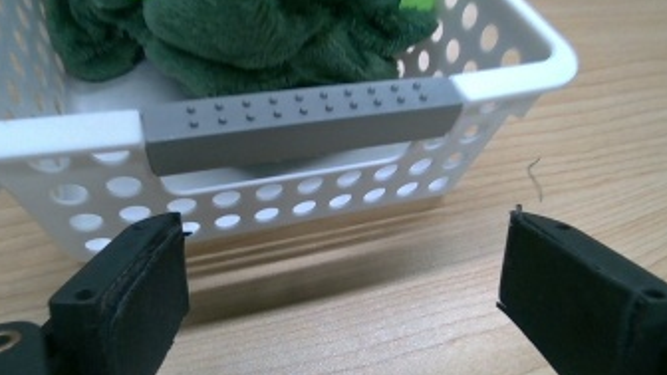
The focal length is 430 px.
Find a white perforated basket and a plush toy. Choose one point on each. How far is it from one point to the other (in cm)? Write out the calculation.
White perforated basket: at (342, 147), depth ~ 11.3 cm
Plush toy: at (239, 32), depth ~ 12.8 cm
Gap across the image ~ 4.7 cm
Depth gap = 12.8 - 11.3 = 1.5 cm
Total distance = sqrt(gap across the image**2 + depth gap**2) = sqrt(4.7**2 + 1.5**2) = 4.9 cm
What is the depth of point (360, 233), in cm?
17.4
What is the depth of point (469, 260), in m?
0.171
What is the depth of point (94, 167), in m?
0.104
